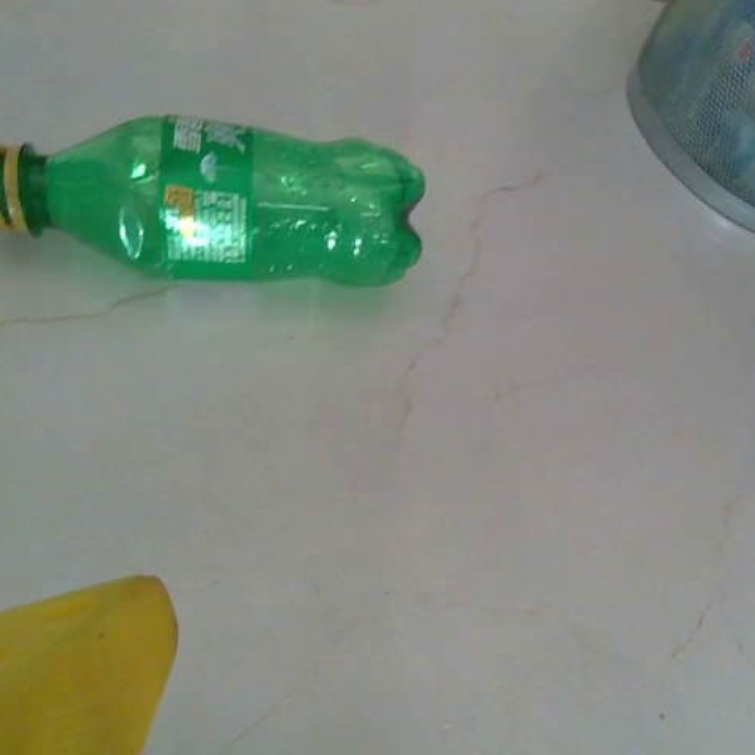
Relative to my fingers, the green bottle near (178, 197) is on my left.
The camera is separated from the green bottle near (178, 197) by 21.4cm.
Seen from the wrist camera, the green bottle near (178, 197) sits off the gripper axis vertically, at 3.6cm up.
